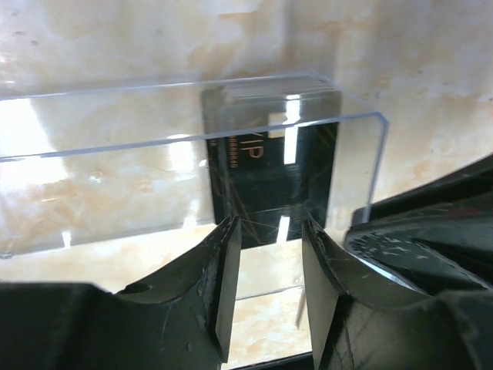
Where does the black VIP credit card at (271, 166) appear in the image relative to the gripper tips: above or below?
above
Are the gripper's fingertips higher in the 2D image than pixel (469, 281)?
yes
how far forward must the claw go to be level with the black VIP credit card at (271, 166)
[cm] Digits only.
2.8
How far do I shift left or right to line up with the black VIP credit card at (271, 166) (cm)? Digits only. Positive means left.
-0.1
